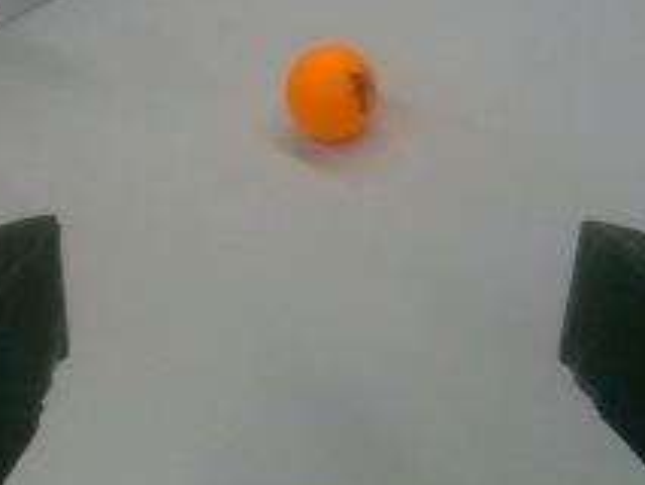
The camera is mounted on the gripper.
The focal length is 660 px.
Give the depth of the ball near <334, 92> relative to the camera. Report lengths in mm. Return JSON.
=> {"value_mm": 272}
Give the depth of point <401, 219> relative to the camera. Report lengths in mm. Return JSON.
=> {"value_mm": 268}
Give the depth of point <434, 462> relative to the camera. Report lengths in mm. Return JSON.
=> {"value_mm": 204}
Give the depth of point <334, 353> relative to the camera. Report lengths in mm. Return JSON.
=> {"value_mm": 229}
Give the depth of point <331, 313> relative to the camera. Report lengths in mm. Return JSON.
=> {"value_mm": 240}
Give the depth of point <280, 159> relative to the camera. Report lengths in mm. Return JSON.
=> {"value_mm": 295}
